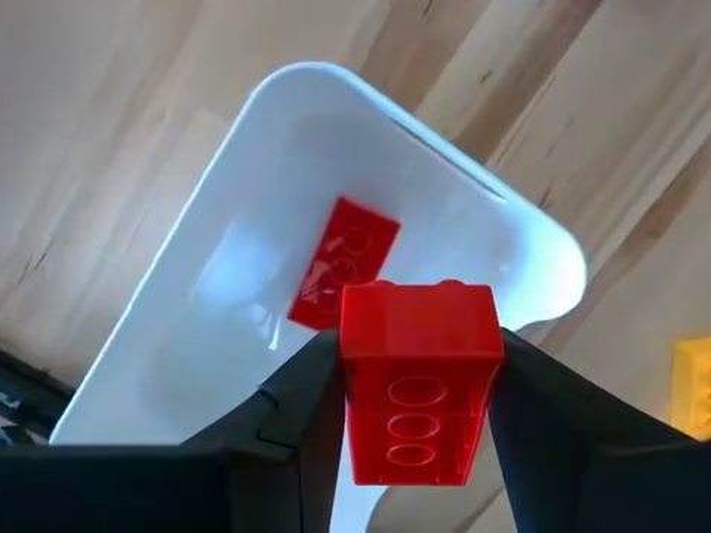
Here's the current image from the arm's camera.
farther from camera: pixel (588, 147) or pixel (576, 471)? Tell me briefly.
Comparing how far pixel (588, 147) and pixel (576, 471) are from the camera, the farther is pixel (588, 147).
farther from camera: pixel (568, 188) or pixel (630, 412)? Tell me briefly.
Comparing how far pixel (568, 188) and pixel (630, 412) are from the camera, the farther is pixel (568, 188).
What is the distance between pixel (588, 147) and pixel (568, 188), measured point to point? Tell me briefly.
The estimated distance from pixel (568, 188) to pixel (588, 147) is 0.023 metres.
Estimate depth: pixel (688, 316). Tell me briefly.
In this image, the depth of pixel (688, 316) is roughly 0.271 metres.
